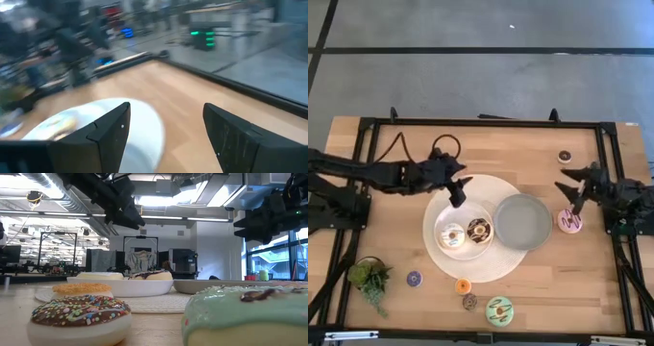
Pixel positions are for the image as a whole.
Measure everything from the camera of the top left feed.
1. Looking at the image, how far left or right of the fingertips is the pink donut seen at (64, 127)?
Left: 22.0 centimetres
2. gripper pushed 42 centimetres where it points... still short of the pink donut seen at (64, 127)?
No
